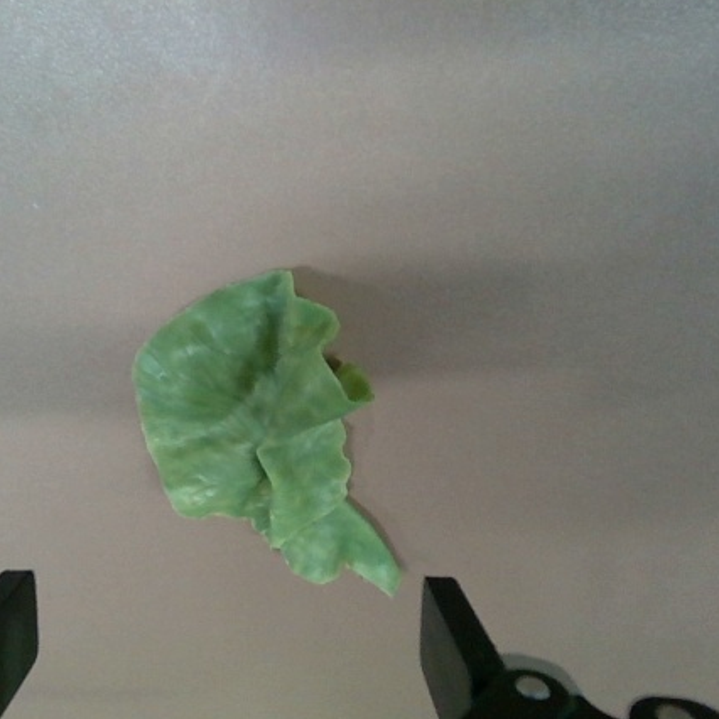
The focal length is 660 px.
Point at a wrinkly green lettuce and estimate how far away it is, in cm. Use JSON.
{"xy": [242, 397], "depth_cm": 24.3}
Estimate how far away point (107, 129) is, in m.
0.204
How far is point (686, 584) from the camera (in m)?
0.275
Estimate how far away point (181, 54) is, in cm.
19.2
